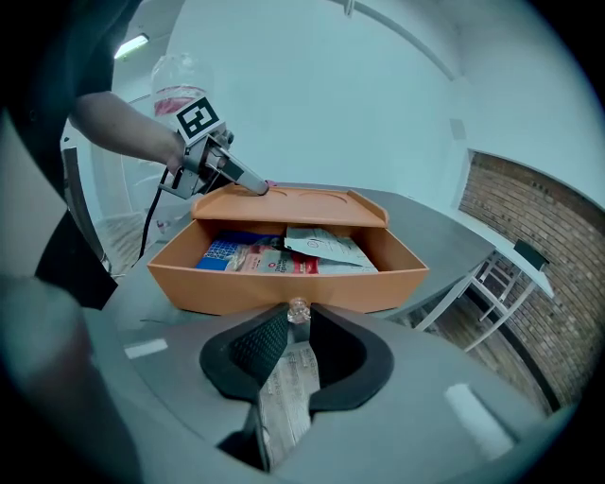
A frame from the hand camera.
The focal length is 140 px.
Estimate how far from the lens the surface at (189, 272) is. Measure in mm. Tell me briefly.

Approximately 100mm.

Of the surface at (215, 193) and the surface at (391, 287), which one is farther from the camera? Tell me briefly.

Probably the surface at (215, 193).

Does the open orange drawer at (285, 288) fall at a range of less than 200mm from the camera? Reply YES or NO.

YES.

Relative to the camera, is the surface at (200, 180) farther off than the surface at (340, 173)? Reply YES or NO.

NO.

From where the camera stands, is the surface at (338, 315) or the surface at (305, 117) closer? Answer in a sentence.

That would be the surface at (338, 315).

